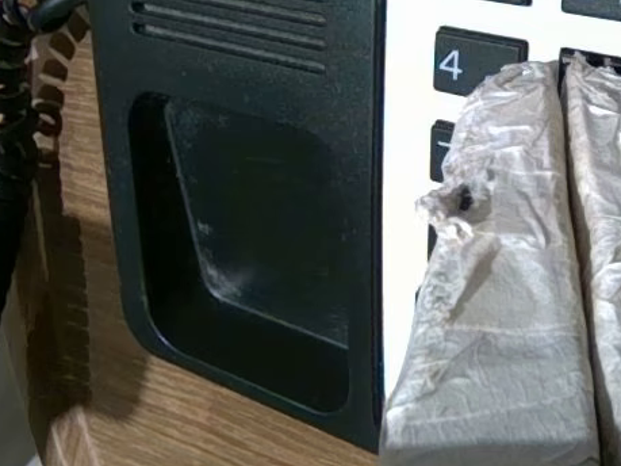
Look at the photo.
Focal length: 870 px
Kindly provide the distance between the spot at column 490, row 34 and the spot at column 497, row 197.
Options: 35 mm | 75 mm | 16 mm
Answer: 35 mm
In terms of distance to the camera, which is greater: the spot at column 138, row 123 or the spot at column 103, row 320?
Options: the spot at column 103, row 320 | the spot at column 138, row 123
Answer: the spot at column 103, row 320
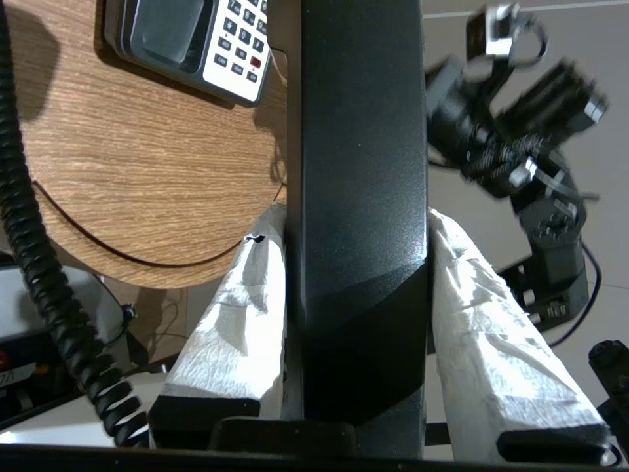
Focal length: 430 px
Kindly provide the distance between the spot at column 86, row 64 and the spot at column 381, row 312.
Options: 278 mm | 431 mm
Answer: 278 mm
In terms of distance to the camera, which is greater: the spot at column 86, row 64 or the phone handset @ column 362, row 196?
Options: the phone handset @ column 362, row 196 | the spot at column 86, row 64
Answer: the spot at column 86, row 64
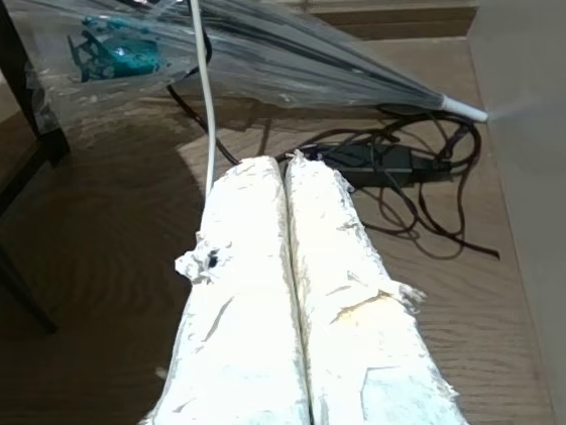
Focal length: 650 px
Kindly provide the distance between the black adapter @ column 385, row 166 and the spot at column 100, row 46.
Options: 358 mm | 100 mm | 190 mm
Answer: 358 mm
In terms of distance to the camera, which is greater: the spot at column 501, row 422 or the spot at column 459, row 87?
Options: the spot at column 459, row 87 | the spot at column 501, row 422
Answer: the spot at column 459, row 87
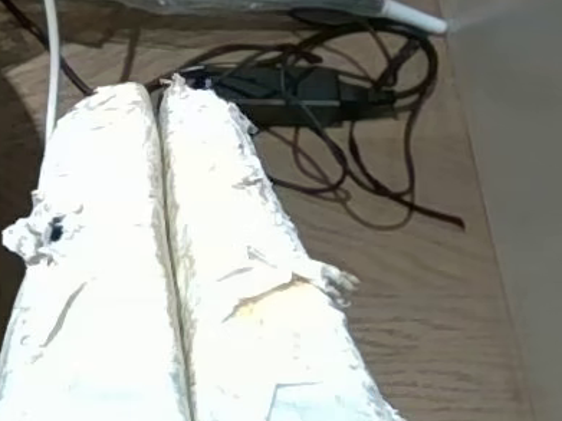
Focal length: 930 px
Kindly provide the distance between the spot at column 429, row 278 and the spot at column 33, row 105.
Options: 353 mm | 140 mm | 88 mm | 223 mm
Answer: 353 mm
